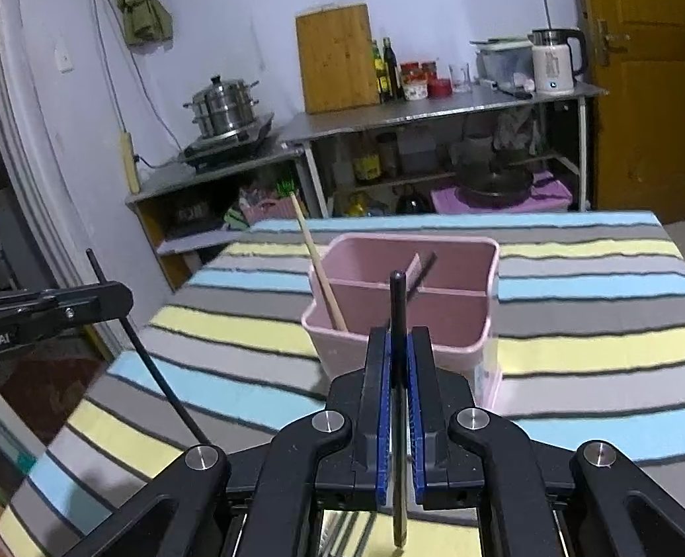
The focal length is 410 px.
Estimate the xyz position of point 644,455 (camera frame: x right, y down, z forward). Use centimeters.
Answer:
(22.7, 14.8, 23.2)

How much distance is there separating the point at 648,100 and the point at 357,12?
1263 millimetres

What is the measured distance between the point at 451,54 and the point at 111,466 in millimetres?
1752

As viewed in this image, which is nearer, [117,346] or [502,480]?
[502,480]

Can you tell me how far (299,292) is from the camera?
55.4 cm

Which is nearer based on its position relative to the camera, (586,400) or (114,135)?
(586,400)

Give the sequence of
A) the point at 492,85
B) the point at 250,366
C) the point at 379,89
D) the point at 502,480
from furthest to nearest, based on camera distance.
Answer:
the point at 379,89 → the point at 492,85 → the point at 250,366 → the point at 502,480

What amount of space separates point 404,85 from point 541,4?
74.7 centimetres

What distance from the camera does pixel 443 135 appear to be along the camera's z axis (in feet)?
5.311

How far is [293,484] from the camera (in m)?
0.066

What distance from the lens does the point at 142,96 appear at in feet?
4.943

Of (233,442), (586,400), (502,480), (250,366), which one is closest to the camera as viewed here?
(502,480)

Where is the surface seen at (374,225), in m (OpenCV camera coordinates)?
(0.055, -0.091, 0.697)

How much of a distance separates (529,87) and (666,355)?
1273mm

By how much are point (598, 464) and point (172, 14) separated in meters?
1.995

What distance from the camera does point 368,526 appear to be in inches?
10.68

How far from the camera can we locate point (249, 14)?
1442 mm

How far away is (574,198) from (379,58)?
3.242 feet

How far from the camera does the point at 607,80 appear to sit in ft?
3.841

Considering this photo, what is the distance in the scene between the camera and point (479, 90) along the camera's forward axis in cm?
141.8

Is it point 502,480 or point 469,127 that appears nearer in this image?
point 502,480

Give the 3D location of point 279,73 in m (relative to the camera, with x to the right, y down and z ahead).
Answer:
(-0.293, -0.870, 1.583)

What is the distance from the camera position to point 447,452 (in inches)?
2.89
